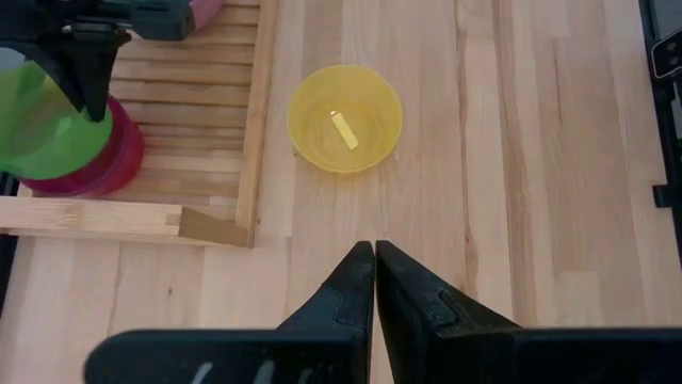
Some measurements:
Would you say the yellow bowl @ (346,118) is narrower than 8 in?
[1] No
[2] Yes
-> [2]
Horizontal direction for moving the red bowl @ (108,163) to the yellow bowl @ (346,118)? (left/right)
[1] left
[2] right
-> [2]
